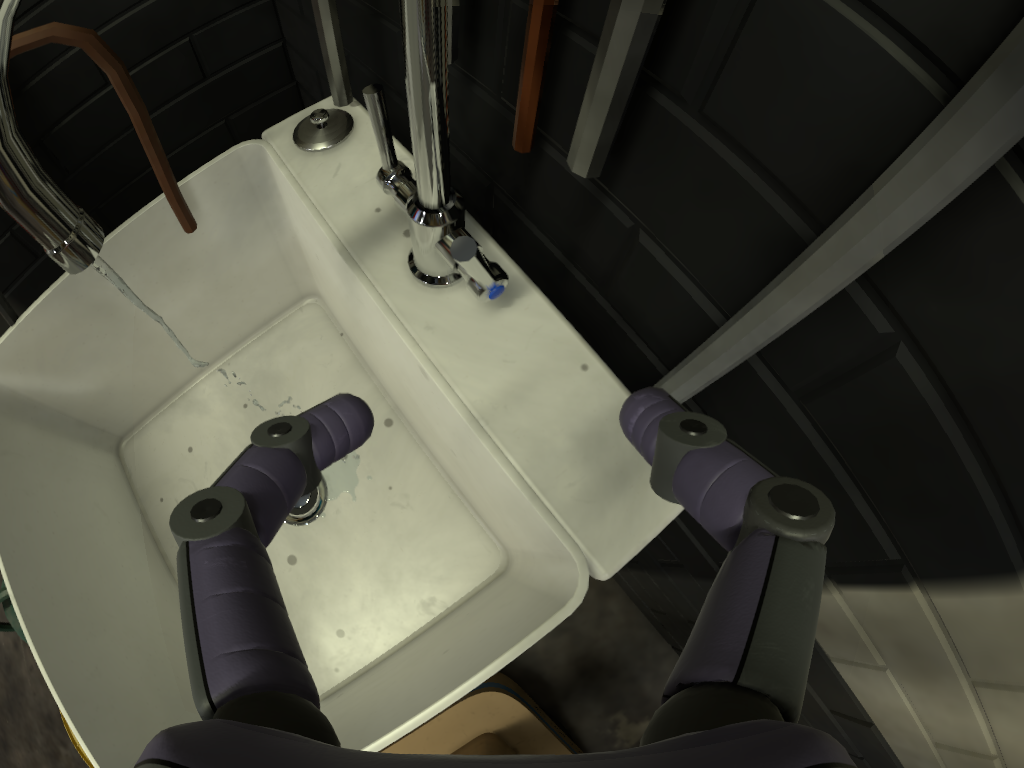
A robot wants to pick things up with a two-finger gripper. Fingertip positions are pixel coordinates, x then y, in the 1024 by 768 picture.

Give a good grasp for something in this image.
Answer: [[382, 251], [499, 229]]

